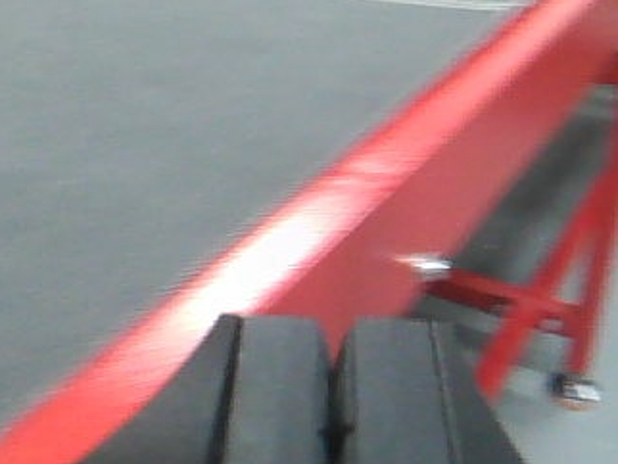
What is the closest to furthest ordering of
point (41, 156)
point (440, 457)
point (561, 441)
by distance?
point (440, 457) < point (41, 156) < point (561, 441)

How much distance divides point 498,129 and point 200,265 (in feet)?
0.864

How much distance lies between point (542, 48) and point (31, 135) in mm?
348

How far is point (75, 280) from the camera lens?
1.163 feet

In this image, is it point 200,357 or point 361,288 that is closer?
point 200,357

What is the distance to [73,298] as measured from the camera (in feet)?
1.130

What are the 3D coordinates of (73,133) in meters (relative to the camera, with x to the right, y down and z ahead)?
(-0.116, -0.049, 0.465)

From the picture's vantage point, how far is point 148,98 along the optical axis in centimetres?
50.4

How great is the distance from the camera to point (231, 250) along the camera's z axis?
37.6 cm

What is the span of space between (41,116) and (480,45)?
296 mm

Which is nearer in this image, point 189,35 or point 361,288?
point 361,288

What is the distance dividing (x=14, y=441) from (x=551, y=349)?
4.973ft

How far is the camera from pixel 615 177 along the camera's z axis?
139.6 cm

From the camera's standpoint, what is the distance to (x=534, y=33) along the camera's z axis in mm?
655

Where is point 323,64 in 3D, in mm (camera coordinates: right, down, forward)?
(9, -102, 569)

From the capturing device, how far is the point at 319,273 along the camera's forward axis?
1.225 feet

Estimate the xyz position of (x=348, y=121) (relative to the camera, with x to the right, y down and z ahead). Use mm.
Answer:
(21, -58, 493)

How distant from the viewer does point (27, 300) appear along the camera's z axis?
342 millimetres

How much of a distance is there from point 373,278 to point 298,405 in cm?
33.0

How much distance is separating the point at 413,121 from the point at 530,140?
17.0 centimetres

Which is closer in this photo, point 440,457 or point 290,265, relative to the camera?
point 440,457

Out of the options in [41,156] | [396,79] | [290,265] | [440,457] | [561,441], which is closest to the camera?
[440,457]

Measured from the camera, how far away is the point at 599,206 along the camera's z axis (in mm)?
1446
